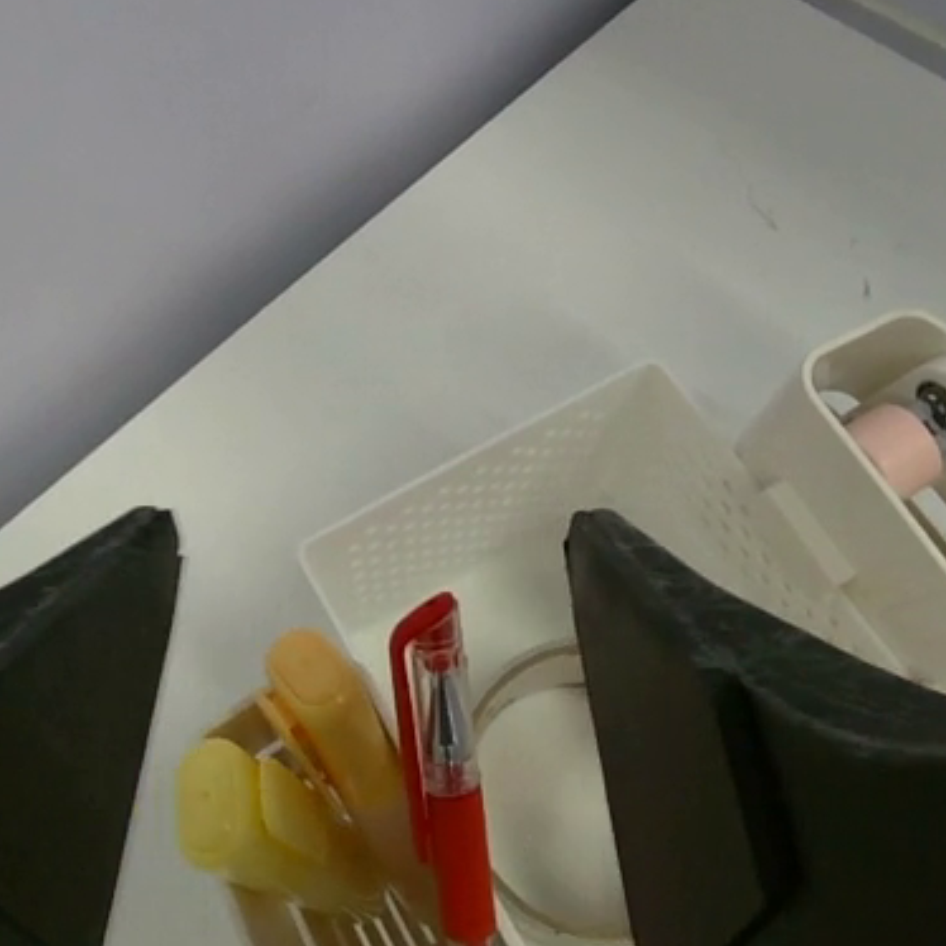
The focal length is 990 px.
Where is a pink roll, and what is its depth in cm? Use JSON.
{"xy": [896, 446], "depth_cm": 22.9}
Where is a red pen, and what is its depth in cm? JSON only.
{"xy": [456, 823], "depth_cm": 17.6}
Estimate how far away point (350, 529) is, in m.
0.28
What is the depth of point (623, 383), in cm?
29.5
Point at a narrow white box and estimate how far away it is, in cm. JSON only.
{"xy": [858, 373], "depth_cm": 24.7}
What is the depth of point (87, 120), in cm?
32.3
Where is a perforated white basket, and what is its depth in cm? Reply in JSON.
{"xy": [603, 476], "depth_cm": 34.0}
